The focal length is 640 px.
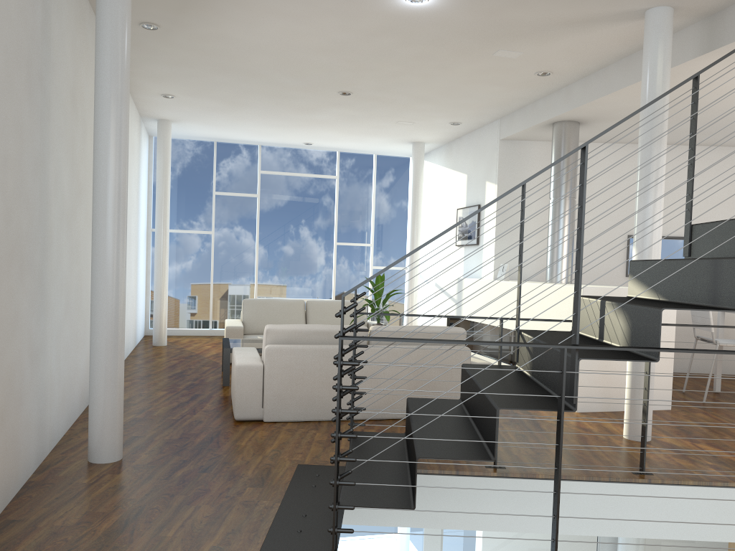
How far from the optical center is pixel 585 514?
9.59 feet

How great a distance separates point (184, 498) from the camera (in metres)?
2.48

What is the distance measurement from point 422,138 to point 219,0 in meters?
3.89

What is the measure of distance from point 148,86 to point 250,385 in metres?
3.15

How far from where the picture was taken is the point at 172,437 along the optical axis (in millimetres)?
3327

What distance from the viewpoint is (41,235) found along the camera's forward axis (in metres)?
2.75

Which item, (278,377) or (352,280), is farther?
(352,280)

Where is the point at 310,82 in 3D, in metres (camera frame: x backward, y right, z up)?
(-5.15, -0.46, 1.70)

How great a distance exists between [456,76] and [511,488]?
321cm

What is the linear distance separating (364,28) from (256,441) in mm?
2559

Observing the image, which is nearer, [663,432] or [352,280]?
[663,432]

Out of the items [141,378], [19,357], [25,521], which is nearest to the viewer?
[25,521]

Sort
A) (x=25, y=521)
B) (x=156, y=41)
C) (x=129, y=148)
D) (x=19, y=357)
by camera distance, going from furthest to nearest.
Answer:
1. (x=129, y=148)
2. (x=156, y=41)
3. (x=19, y=357)
4. (x=25, y=521)

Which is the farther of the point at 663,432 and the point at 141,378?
the point at 141,378

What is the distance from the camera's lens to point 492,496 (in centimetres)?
293

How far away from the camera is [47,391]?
291cm

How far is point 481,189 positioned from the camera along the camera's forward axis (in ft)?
21.4

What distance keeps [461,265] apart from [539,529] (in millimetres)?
4280

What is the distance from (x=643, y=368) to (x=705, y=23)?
1.99 metres

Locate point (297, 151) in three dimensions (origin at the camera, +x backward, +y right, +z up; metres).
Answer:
(-8.14, -0.89, 1.81)

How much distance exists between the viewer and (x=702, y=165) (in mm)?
6121

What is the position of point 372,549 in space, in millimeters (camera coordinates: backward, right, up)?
(-8153, 60, -3304)

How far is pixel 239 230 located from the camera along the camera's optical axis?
8006mm
